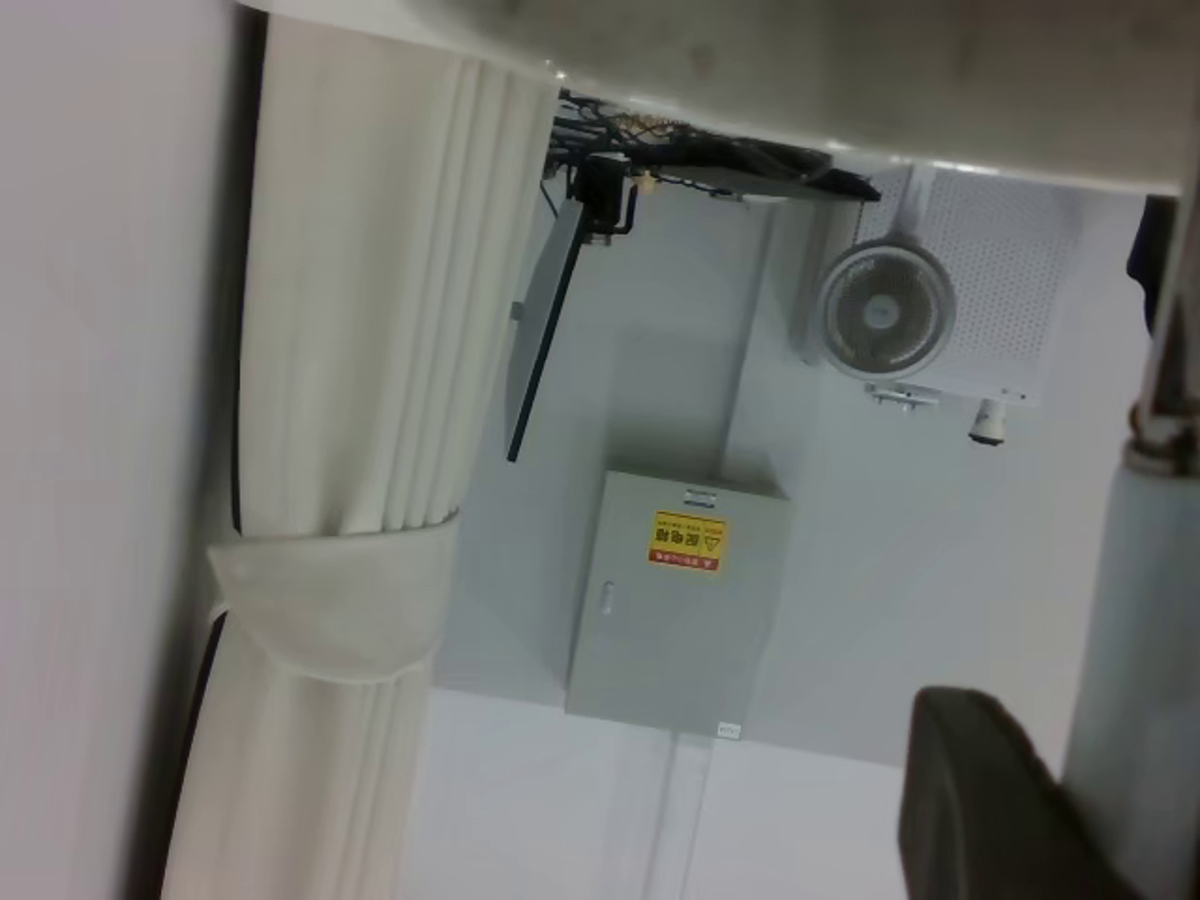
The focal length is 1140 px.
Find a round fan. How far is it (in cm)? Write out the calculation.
Pixel: (885, 304)
Opposite edges: (819, 288), (939, 267)
Apparent span = √((939 − 819)² + (288 − 267)²) = 122 px
True span ≈ 25.9 cm
Distance = focal length × true span / apparent span = 1140 × 25.9 / 122 = 242.0 cm
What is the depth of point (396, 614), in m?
0.813
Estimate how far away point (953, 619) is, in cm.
319.0
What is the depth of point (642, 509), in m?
3.170
